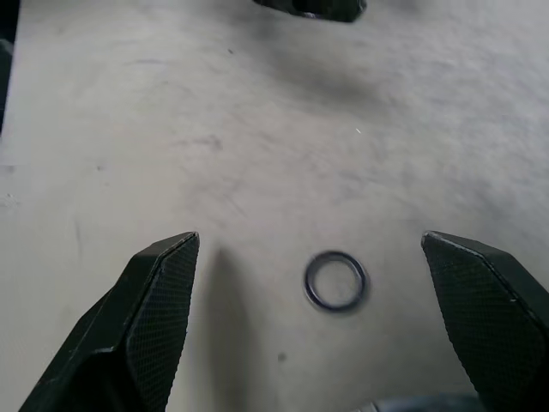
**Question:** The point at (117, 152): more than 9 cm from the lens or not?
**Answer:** yes

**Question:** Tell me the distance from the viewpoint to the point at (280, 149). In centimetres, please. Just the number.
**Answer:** 13.3

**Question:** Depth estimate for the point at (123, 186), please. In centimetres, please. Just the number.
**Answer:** 13.0

